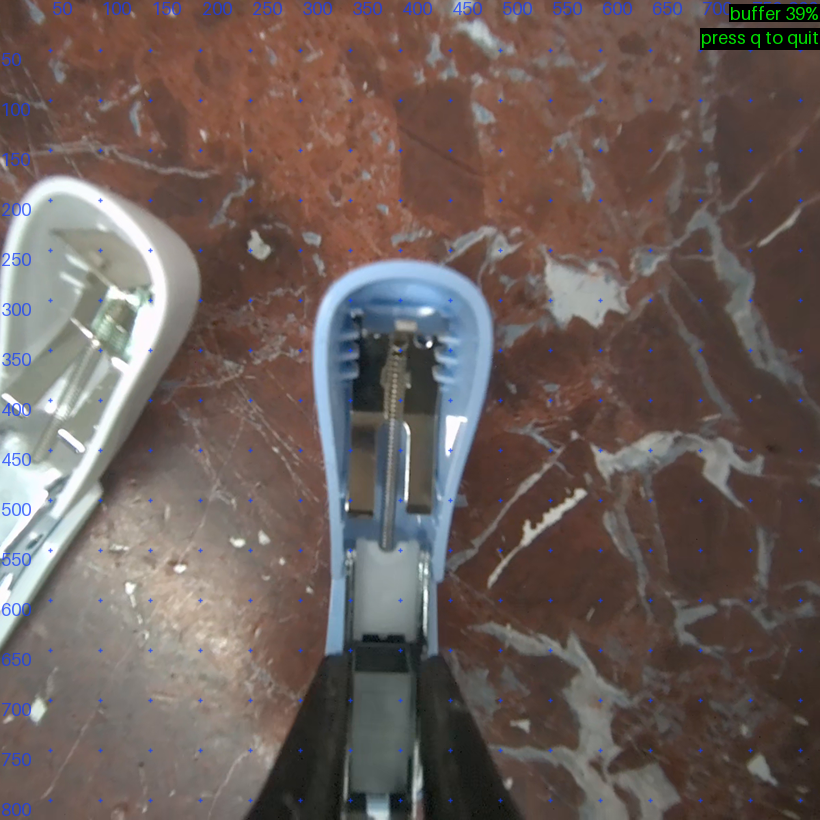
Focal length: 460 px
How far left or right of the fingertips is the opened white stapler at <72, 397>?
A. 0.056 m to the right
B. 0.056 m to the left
B.
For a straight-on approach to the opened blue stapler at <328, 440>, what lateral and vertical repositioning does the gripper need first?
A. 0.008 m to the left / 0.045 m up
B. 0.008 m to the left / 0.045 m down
A.
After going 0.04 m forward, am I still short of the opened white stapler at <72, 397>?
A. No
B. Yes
A.
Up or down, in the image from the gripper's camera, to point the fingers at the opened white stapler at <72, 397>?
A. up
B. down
A.
